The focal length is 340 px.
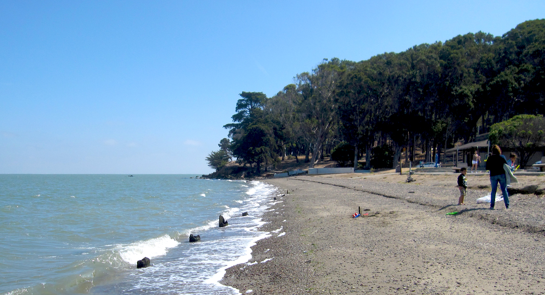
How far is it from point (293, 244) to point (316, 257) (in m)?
1.49

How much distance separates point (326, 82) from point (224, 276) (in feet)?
152

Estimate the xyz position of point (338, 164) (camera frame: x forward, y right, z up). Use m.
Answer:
(56.47, 10.86, -2.87)

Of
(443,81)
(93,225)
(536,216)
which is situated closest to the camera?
(536,216)

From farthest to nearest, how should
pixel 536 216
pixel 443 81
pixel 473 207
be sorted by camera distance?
pixel 443 81
pixel 473 207
pixel 536 216

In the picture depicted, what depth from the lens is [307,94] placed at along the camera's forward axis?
5250 centimetres

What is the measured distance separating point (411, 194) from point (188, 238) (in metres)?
9.78

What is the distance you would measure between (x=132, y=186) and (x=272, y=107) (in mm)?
30805

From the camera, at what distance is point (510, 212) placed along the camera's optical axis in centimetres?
853

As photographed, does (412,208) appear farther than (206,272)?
Yes

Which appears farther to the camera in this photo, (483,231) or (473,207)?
(473,207)

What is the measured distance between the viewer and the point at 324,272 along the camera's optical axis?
19.5 feet

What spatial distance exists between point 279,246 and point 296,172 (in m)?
49.6

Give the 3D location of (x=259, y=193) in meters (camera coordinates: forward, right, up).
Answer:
(31.20, -1.22, -4.19)

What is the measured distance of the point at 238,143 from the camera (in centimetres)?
6625

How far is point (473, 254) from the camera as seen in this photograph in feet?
19.2

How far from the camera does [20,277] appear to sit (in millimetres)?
7684

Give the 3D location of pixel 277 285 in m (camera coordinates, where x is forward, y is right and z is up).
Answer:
(5.66, 0.08, -2.27)

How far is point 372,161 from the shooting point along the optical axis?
162ft

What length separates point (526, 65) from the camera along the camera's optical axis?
39406mm

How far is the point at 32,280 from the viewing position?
744 centimetres

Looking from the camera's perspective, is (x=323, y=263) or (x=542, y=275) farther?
(x=323, y=263)

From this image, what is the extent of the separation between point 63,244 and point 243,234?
5926mm
